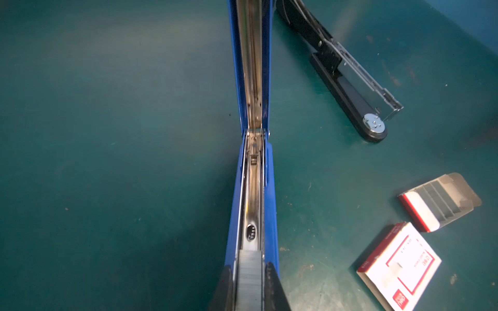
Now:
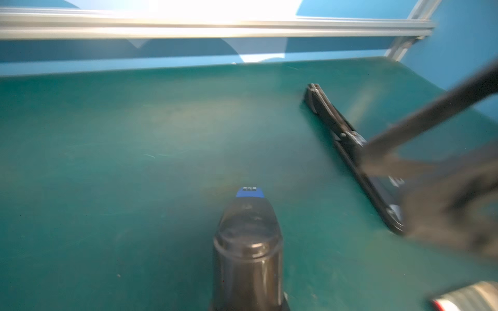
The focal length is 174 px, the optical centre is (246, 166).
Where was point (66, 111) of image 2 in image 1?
out of view
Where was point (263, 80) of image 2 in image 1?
out of view
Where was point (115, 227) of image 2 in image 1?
[52, 161]
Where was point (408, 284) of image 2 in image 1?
[378, 184]
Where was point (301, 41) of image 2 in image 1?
out of view
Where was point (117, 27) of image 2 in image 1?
out of view
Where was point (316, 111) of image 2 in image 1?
[289, 20]
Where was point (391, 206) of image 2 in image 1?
[366, 116]
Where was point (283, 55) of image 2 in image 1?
out of view
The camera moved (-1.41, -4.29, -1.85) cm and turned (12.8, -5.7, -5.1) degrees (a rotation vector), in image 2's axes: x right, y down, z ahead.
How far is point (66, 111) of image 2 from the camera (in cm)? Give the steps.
Same point in image 1: out of view, so can't triangulate
Estimated depth: about 27.1 cm
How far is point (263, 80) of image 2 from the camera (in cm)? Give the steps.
Same point in image 1: out of view, so can't triangulate
Estimated depth: about 38.3 cm
